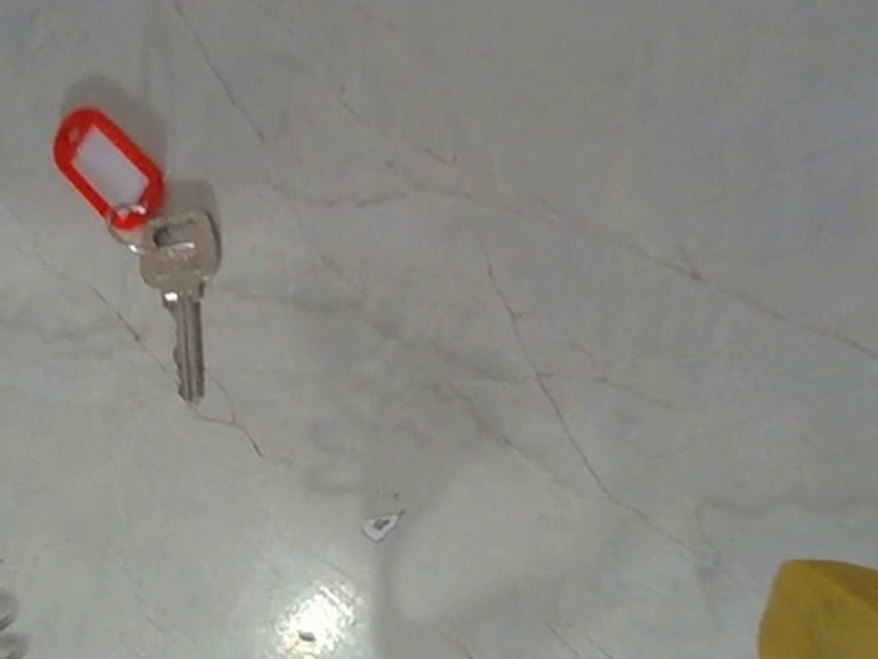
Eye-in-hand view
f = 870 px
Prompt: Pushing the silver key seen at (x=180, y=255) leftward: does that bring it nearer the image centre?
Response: no

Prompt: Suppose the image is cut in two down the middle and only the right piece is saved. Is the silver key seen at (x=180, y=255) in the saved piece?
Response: no

